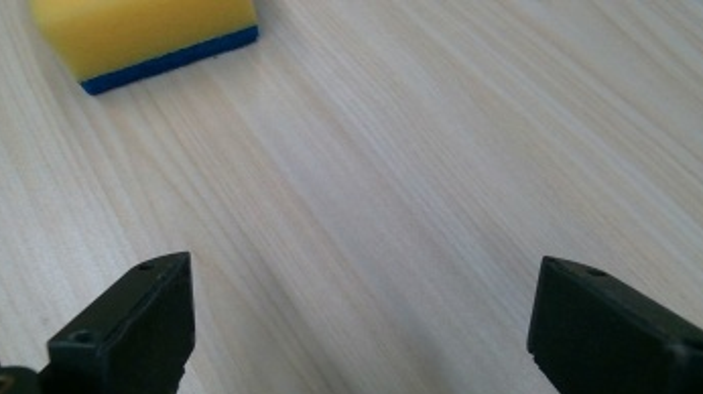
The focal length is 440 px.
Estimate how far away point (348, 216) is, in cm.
14.8
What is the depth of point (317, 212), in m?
0.148
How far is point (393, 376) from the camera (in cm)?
13.1
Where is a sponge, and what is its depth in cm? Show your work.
Location: (120, 39)
Edges: (53, 47), (236, 47)
Span in pixels = 236 - 53 = 183 px
Actual span ≈ 6.1 cm
Distance from the camera = focal length × actual span / span in pixels = 440 × 6.1 / 183 = 14.7 cm
